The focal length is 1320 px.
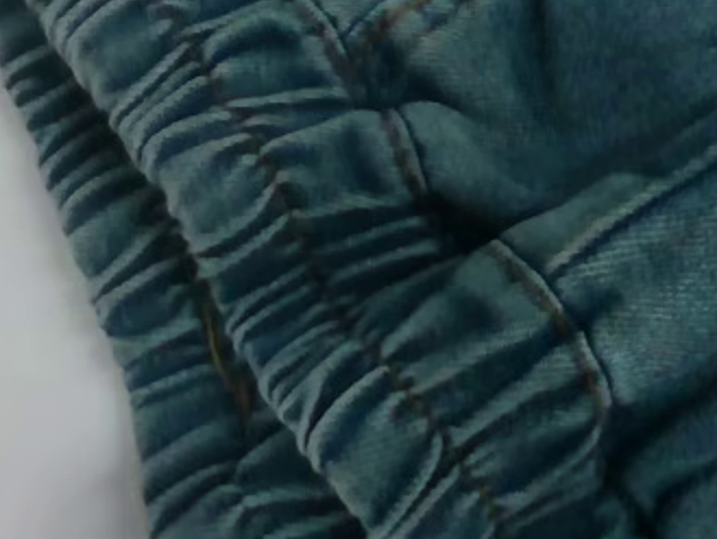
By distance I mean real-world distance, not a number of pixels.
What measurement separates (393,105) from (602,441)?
0.222 feet

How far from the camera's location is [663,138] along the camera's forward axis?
0.234m

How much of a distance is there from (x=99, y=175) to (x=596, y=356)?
0.092m

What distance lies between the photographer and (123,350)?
0.753ft

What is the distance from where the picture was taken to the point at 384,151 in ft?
0.741

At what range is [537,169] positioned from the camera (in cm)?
23.3

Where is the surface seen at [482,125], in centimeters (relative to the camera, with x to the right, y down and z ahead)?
(2.2, -2.5, 23.3)

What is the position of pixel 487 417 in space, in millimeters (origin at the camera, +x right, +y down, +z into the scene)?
(21, 24, 215)

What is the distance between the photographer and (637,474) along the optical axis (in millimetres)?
221

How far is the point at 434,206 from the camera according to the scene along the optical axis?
22.6 centimetres

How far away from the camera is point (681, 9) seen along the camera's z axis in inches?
9.41

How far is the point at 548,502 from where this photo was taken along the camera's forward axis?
0.708ft

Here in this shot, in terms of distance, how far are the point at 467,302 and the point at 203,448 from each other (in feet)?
0.171

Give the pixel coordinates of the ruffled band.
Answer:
[299,361]

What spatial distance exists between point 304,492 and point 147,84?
7.5cm
